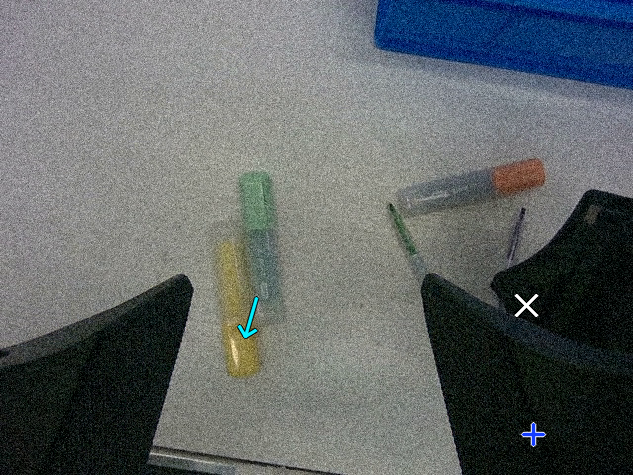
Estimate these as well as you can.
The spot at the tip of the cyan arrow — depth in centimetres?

28.7cm

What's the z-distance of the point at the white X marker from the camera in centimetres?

25.9cm

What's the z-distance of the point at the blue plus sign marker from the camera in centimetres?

7.4cm

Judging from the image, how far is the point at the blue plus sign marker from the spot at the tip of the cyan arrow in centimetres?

23.7cm

